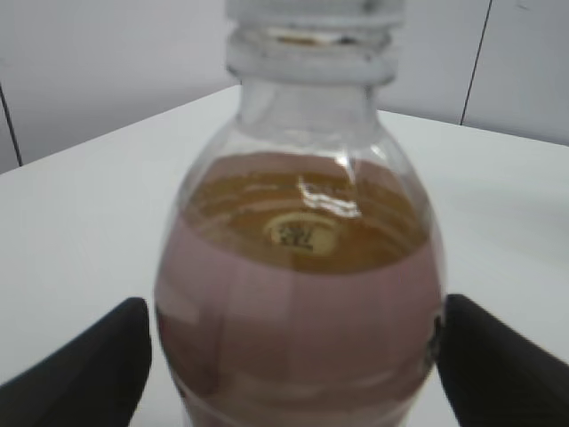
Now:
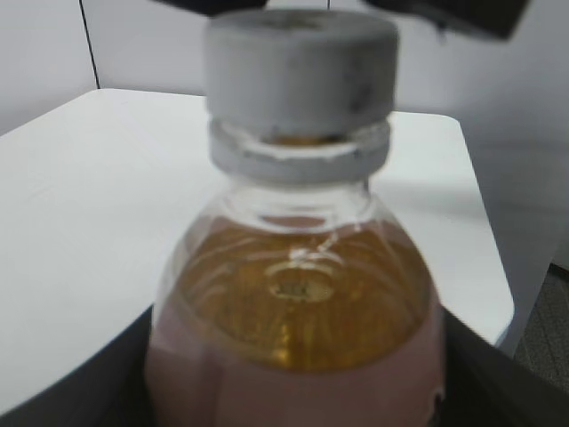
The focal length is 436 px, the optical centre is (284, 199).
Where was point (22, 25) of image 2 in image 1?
[188, 19]
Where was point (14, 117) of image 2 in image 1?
[167, 101]
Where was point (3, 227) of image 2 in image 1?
[151, 191]
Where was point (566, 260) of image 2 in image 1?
out of view
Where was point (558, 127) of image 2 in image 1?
out of view
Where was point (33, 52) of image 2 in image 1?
[192, 44]
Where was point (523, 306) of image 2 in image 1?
out of view
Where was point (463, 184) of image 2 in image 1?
out of view
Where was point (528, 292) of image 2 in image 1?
out of view
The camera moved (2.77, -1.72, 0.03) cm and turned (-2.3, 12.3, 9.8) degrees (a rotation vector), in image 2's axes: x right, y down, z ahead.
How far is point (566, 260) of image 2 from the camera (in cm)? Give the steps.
In image 1: out of view, so can't triangulate
Estimated depth ~ 114.6 cm
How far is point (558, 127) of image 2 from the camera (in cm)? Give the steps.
In image 1: out of view, so can't triangulate
Estimated depth ~ 56.8 cm
